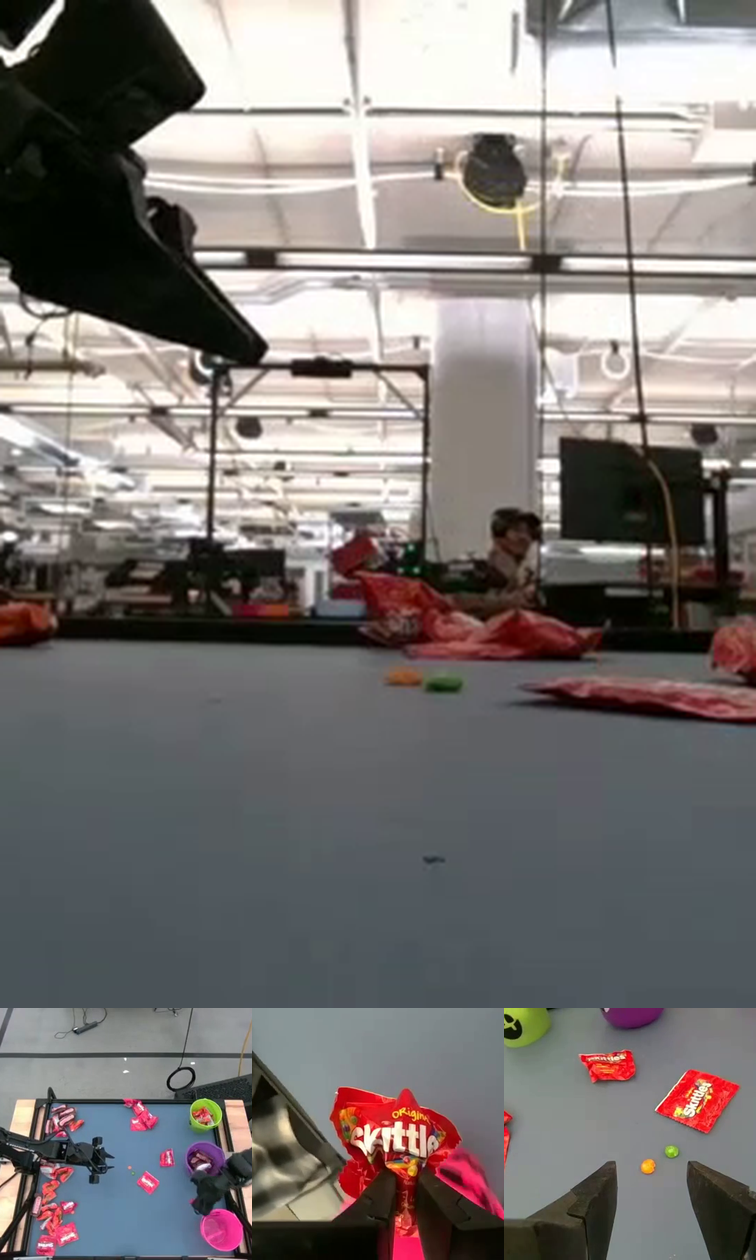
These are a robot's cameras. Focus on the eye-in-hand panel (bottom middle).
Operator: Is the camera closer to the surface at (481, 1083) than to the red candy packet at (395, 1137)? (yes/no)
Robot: No.
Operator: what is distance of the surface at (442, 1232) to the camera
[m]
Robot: About 0.067 m.
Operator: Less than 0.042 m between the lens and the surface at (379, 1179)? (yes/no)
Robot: No.
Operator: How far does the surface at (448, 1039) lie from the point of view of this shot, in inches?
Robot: About 8.5 in.
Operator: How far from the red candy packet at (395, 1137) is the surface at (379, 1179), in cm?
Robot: About 1.8 cm.
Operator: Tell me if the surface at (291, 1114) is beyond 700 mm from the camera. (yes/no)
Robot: No.
